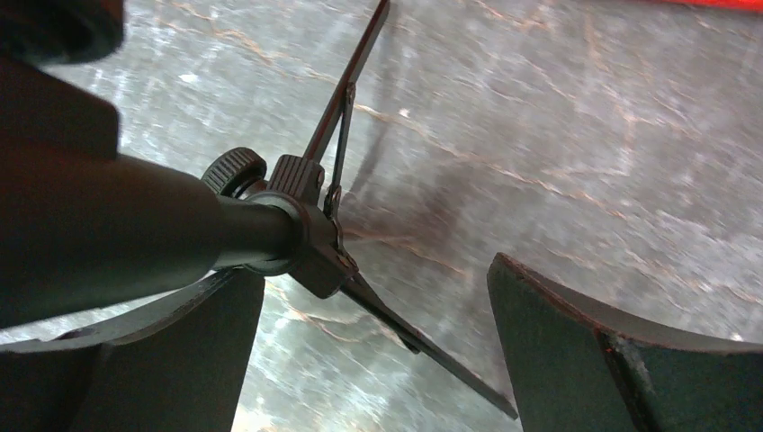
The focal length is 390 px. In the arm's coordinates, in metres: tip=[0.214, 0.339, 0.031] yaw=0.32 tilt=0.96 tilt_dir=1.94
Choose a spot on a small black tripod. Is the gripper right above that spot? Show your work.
Small black tripod: at (301, 225)
Spot straight below the gripper: (379, 259)
Offset right in the picture ≈ -0.018 m
Offset up in the picture ≈ 0.011 m
Picture right, in the arm's axes = (cos(yaw), sin(yaw)) = (cos(0.32), sin(0.32)) = (0.949, 0.315)
Picture up, in the arm's axes = (-sin(yaw), cos(yaw)) = (-0.315, 0.949)
Move = offset right · picture right + offset up · picture up = -0.018 · (0.949, 0.315) + 0.011 · (-0.315, 0.949) = (-0.021, 0.005) m
New position = tip + move = (0.214, 0.339) + (-0.021, 0.005) = (0.193, 0.344) m
Distance to move = √((-0.021)² + 0.005²) = 0.022 m
Lined up (within 0.02 m)? 0.022 ≥ 0.02, so no
